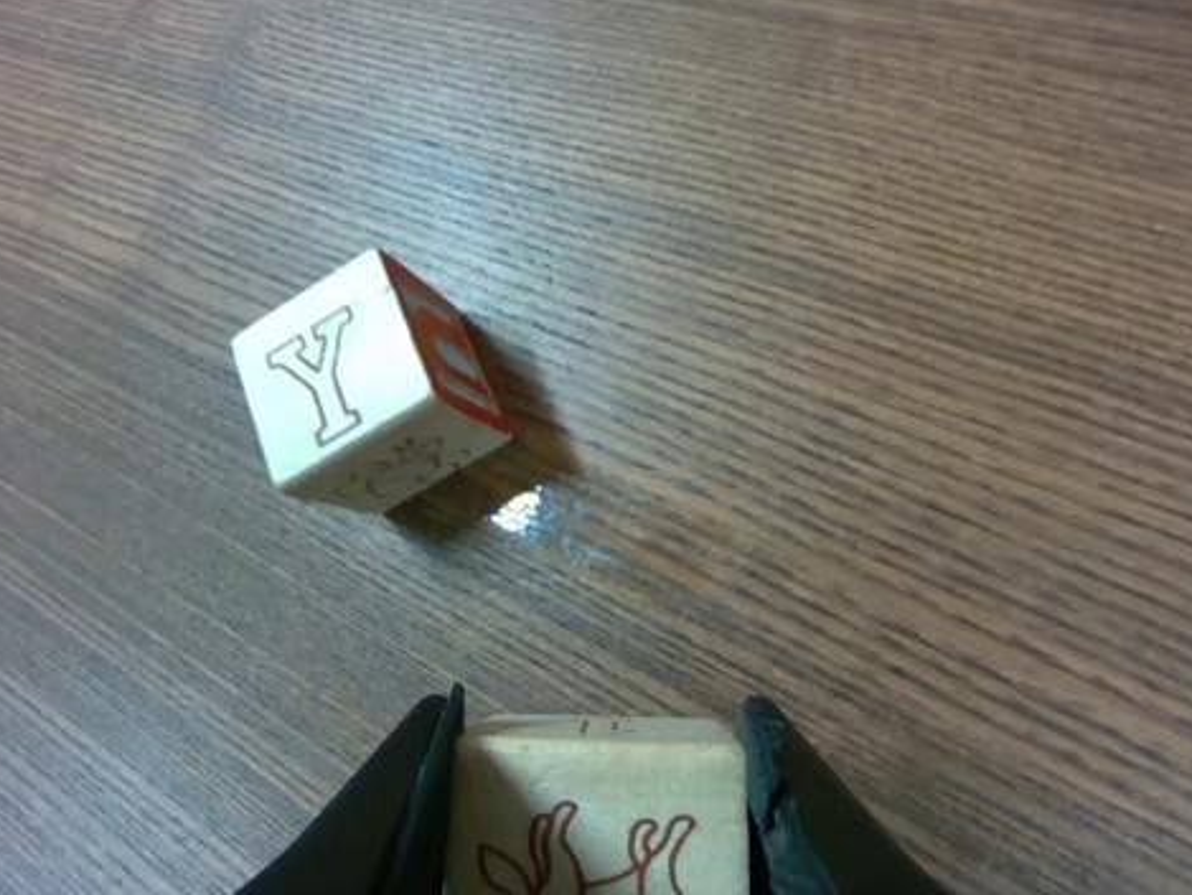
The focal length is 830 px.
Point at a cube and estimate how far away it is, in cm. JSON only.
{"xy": [374, 413], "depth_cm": 12.5}
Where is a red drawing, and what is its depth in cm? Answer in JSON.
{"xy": [555, 860], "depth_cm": 7.9}
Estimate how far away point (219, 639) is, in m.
0.160
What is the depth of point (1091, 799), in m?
0.112
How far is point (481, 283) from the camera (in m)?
0.160
